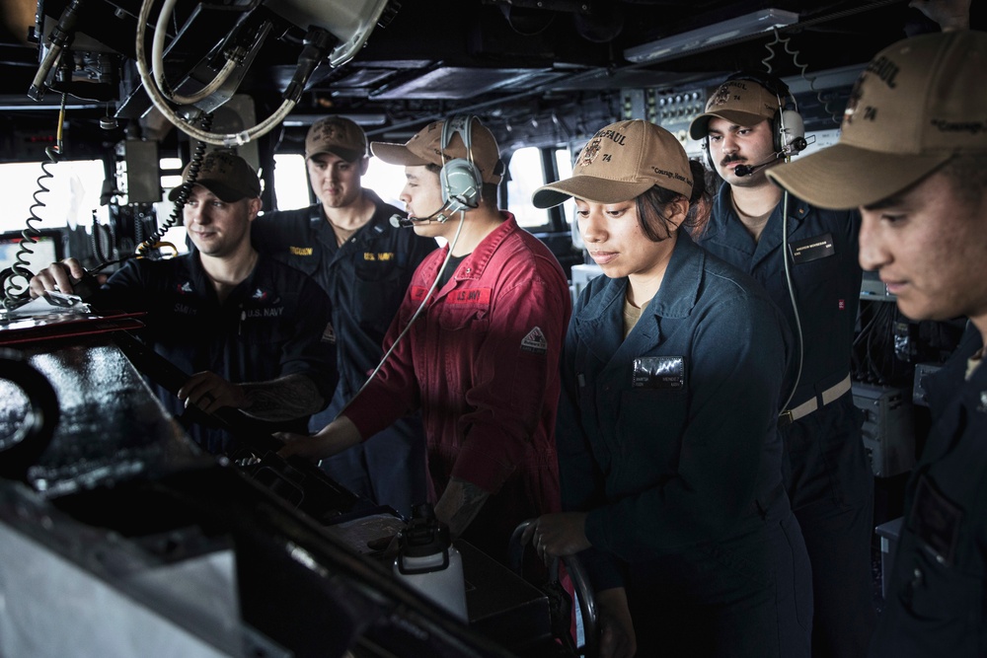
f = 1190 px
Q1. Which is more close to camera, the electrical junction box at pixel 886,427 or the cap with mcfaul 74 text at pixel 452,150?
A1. The cap with mcfaul 74 text.

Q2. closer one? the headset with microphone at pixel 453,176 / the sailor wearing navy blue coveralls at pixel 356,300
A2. The headset with microphone.

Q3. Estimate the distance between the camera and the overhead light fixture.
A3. Approximately 2.84 m.

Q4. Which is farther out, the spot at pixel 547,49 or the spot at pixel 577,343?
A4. The spot at pixel 547,49.

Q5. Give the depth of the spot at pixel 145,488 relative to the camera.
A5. Approximately 1.26 m.

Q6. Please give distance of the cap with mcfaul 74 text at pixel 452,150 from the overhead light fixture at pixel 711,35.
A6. Approximately 0.79 m.

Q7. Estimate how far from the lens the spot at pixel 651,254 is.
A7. Approximately 1.99 m.

